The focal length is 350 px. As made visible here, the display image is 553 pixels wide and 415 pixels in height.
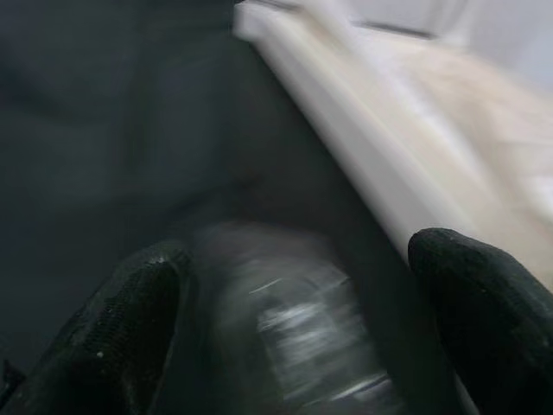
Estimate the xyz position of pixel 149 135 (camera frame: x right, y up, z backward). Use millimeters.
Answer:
(-89, 48, -241)

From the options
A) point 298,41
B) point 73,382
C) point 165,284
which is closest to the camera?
point 73,382

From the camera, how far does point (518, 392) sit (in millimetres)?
60

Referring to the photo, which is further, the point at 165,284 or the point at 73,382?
the point at 165,284

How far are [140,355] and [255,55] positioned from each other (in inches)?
15.26

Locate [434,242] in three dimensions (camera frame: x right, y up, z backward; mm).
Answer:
(40, -9, -89)

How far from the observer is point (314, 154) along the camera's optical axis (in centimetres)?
27.5

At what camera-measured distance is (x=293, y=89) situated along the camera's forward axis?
0.34 m

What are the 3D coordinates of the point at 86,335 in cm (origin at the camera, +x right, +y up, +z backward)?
(-3.3, -2.3, -6.0)

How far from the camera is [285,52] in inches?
13.96

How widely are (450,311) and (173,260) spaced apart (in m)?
0.07

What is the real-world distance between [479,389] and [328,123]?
235mm

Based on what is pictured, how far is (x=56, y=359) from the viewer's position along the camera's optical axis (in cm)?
5.7

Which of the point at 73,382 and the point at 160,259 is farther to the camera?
the point at 160,259

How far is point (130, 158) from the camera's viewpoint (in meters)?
0.22

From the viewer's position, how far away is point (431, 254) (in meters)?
0.09

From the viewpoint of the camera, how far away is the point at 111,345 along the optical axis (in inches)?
2.39

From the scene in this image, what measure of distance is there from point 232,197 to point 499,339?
169 millimetres

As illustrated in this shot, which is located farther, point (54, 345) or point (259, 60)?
point (259, 60)

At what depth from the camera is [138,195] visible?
0.20 meters

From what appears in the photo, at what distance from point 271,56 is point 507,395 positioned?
380mm

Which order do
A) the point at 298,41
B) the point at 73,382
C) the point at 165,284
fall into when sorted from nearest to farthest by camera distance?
the point at 73,382, the point at 165,284, the point at 298,41
